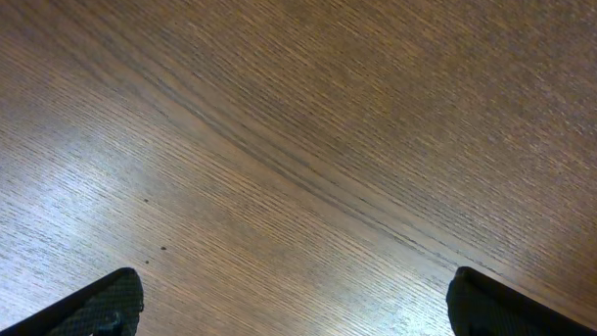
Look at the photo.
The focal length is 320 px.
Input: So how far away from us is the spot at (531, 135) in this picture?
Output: From the lens, the spot at (531, 135) is about 161 millimeters away.
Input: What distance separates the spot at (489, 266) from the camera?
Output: The spot at (489, 266) sits 184 millimeters from the camera.
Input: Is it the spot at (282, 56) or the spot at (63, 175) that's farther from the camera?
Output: Comparing the spot at (63, 175) and the spot at (282, 56), the more distant object is the spot at (63, 175).
